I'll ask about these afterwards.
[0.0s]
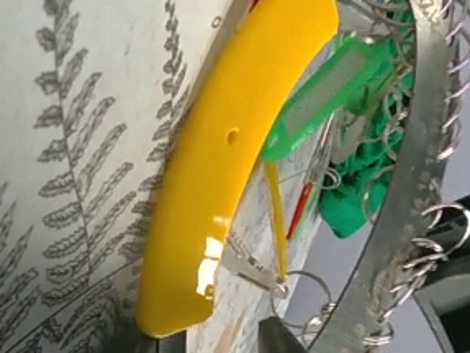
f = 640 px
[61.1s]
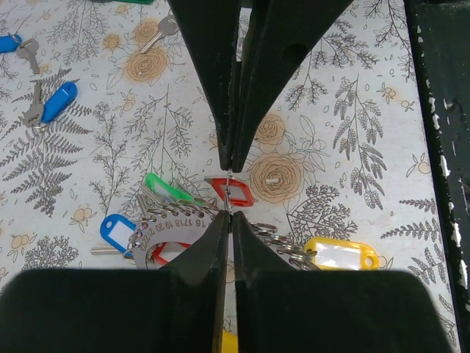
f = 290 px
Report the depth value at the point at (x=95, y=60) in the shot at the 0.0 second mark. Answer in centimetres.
Approx. 8.4 cm

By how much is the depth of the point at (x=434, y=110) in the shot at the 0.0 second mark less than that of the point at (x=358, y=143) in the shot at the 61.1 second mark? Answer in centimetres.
3.6 cm

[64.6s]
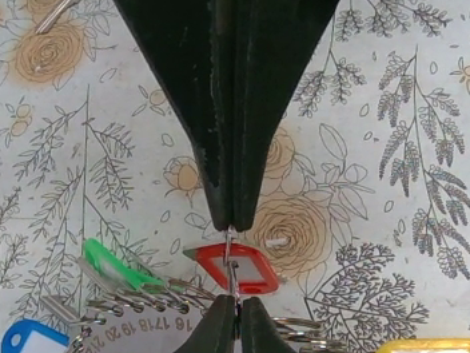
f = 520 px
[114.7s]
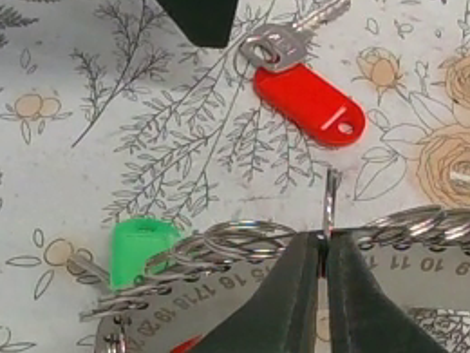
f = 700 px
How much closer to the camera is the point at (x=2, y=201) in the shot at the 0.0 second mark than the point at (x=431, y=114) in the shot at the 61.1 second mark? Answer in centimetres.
13.3 cm

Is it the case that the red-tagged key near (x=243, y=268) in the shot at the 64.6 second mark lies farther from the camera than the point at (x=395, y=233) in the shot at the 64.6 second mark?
Nope

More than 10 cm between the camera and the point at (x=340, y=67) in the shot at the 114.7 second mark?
Yep

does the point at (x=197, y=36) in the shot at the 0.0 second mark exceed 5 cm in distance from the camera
Yep

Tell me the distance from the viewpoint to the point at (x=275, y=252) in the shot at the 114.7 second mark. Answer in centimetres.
Approx. 15.4 cm

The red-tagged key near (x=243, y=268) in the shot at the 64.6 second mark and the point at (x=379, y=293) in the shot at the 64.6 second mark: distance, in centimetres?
Approx. 6.5 cm

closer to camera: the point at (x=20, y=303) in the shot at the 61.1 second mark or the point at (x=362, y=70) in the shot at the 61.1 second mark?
The point at (x=20, y=303) in the shot at the 61.1 second mark

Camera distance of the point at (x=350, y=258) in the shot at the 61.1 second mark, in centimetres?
Approx. 18.1 cm

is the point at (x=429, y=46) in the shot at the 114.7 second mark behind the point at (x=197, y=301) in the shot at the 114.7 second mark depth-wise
Yep

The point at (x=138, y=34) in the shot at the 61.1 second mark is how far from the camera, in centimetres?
Approx. 28.9 cm

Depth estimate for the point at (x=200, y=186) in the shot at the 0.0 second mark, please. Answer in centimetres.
Approx. 12.4 cm

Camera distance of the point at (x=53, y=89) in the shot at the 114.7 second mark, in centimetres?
Approx. 27.3 cm

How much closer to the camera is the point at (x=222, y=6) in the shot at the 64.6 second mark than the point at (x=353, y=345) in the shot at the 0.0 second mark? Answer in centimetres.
7.9 cm

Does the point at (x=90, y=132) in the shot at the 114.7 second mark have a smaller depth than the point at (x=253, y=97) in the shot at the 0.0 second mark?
Nope

